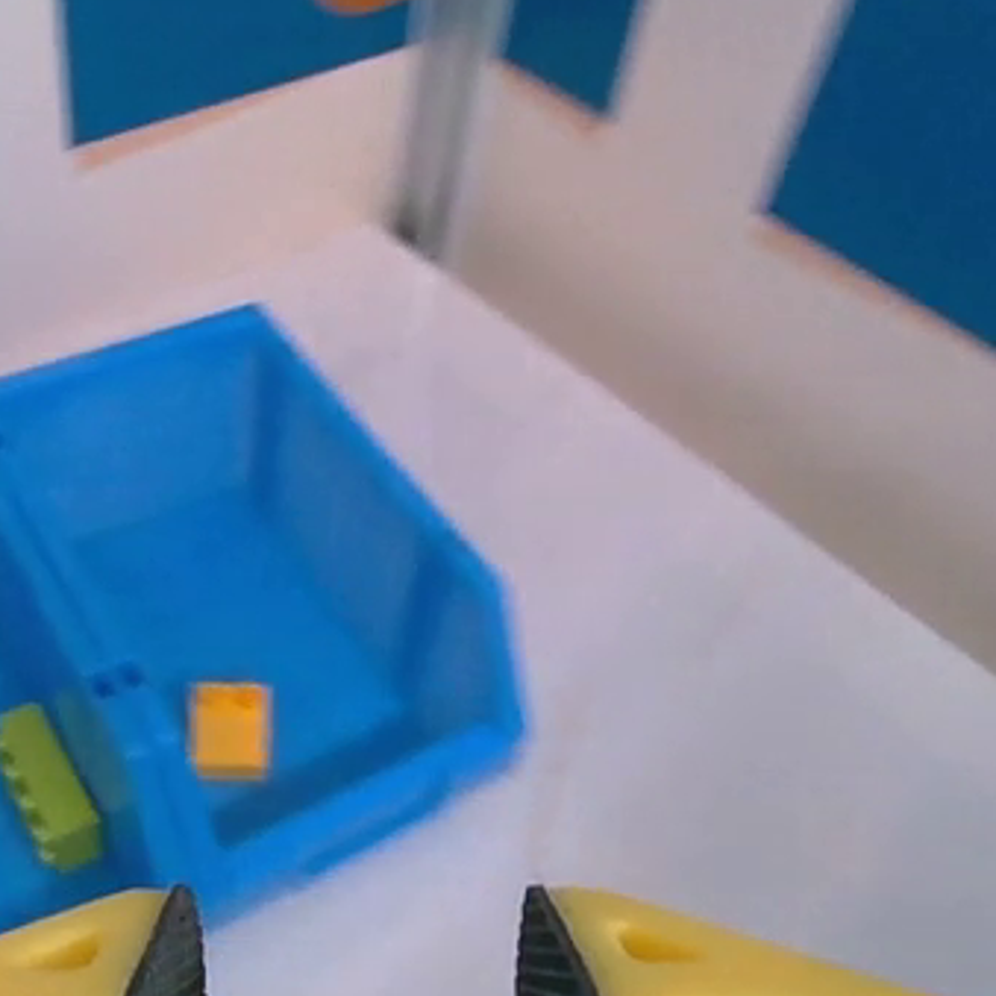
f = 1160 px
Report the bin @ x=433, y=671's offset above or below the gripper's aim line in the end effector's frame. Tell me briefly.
Go 21.0 cm down.
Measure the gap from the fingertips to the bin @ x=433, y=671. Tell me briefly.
Measured from the fingertips, the bin @ x=433, y=671 is 41.9 cm away.
